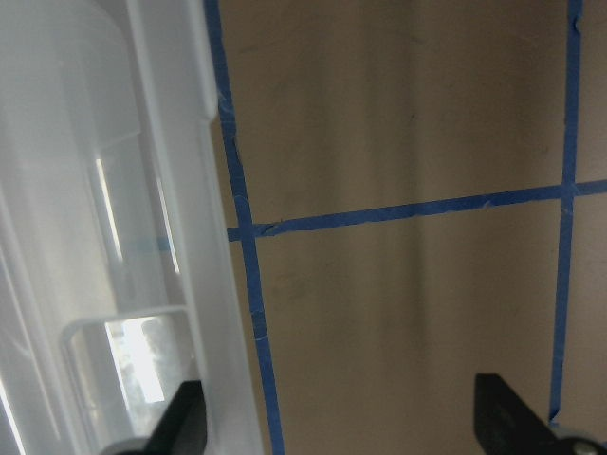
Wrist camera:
Now determine: point <340, 209> or point <510, 408>, which is farther from the camera? Point <340, 209>
Is point <428, 48> farther from the camera than point <252, 397>, or is it the other way around? Point <252, 397>
Not the pixel distance, the real one: how far is point <510, 408> from point <340, 209>? 20.4 cm
distance camera point <560, 117> 30.9 cm
At what distance from the camera does point <363, 209> appear? 31.5 cm
Find the real distance, not the image one, between point <338, 407> and point <363, 209>. 16.6 cm
What distance is point <338, 407> from the camera at? 35.6 cm
